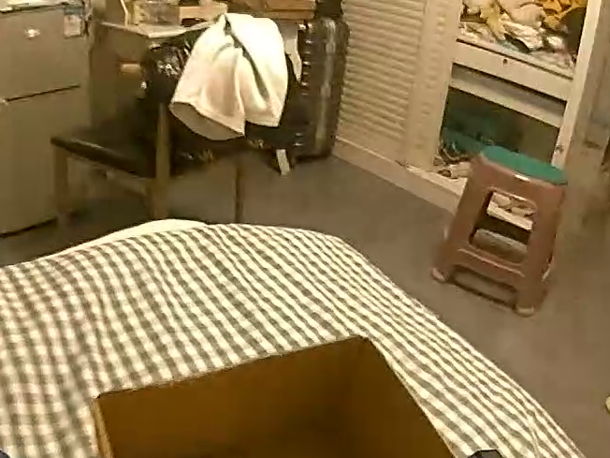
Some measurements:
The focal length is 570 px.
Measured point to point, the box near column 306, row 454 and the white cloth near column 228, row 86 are 98.9 cm apart.
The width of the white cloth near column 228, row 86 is 24.5 cm.
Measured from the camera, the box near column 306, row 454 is 46.3 cm away.
